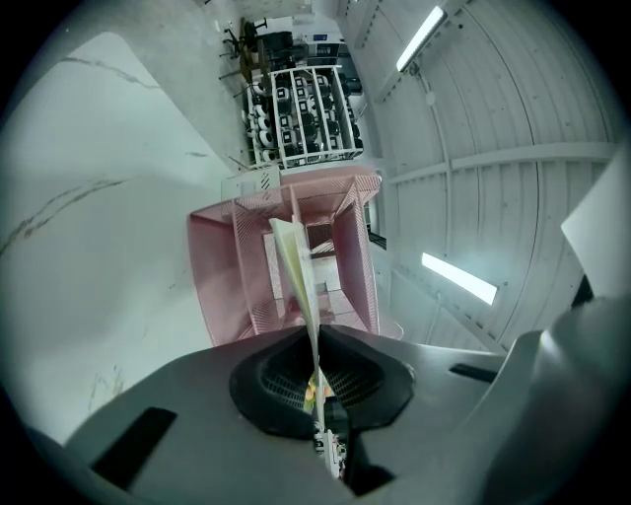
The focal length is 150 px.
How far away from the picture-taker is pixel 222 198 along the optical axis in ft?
0.873

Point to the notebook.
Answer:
[299,271]

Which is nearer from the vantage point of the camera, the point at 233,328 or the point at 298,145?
the point at 233,328

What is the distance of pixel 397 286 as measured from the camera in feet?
11.339

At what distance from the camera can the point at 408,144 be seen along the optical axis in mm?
2127

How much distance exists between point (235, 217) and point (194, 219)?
89mm

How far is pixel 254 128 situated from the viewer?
207.8cm

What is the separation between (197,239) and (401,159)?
3491mm

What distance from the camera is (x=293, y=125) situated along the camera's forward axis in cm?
226.0

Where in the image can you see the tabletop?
[90, 197]

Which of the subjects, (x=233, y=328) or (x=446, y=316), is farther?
(x=446, y=316)

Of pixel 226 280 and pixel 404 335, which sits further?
pixel 404 335

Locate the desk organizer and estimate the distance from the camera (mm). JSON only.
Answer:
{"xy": [221, 266], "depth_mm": 242}

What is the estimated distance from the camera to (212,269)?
0.217 metres

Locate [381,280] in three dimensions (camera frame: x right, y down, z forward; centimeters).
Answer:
(209.3, 94.1, 455.3)

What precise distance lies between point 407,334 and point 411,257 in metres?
1.835

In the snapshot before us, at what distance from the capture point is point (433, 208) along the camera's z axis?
201.9cm

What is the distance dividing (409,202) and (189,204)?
3.311 meters

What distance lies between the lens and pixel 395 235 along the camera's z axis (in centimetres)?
320.3

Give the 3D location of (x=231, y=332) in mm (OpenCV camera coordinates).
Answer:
(-151, 145, 224)
